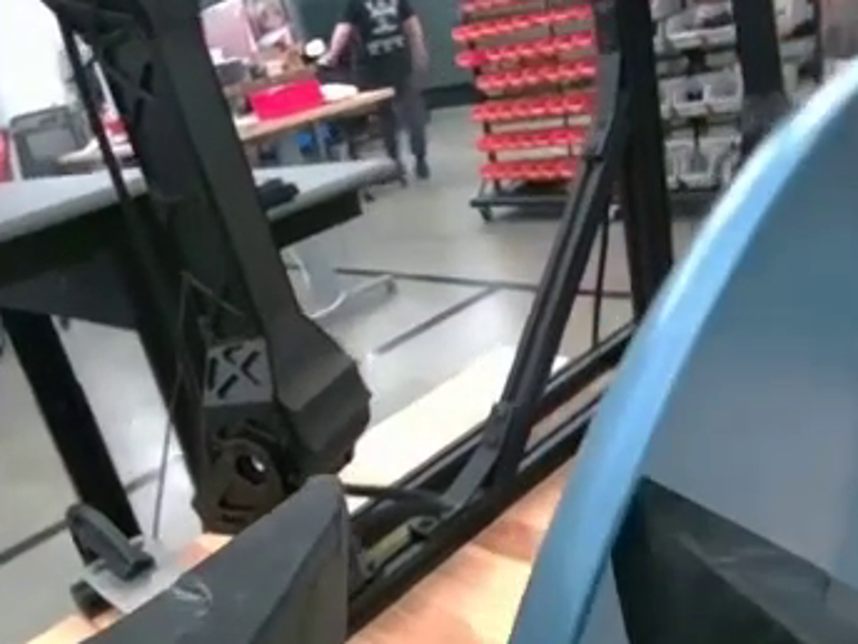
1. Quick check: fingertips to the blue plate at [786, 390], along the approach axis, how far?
about 0.053 m
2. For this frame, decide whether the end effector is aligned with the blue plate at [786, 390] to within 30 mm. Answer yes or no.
no
